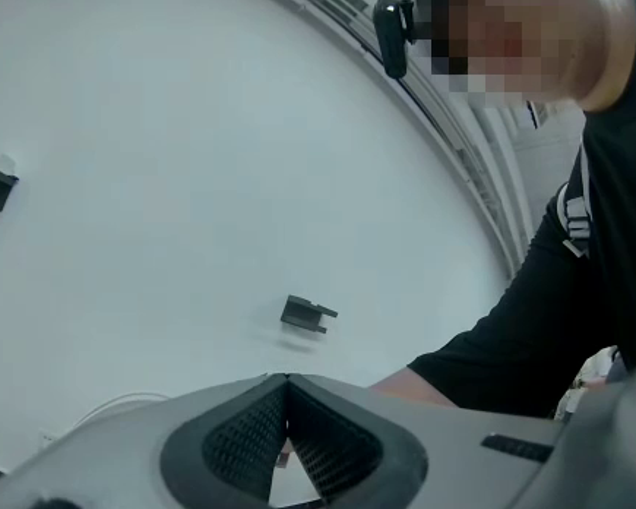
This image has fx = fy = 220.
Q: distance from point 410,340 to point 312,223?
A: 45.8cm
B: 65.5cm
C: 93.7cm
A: C
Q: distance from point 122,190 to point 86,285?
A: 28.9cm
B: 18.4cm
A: A
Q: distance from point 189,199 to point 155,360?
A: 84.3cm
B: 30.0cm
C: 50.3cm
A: C
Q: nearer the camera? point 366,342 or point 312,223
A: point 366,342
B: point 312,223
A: B
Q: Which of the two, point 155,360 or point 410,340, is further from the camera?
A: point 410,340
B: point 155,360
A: A
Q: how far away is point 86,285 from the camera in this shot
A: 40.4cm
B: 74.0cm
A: A
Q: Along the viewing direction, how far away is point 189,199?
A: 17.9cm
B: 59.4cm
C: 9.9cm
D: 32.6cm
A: B
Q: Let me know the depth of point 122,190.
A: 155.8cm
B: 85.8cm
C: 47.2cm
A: C
